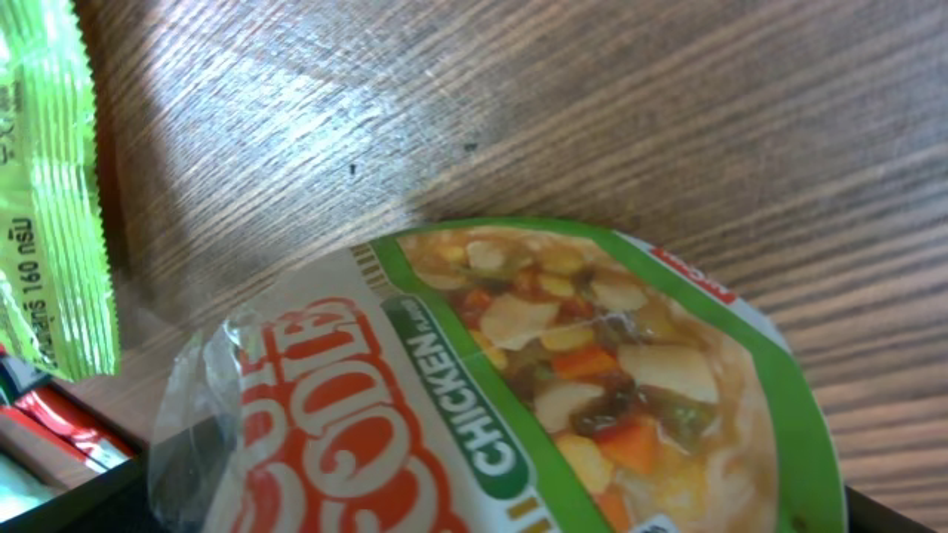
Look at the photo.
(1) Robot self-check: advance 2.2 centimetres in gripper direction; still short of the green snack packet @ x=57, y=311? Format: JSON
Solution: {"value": true}
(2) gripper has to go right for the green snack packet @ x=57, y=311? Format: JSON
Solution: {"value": false}
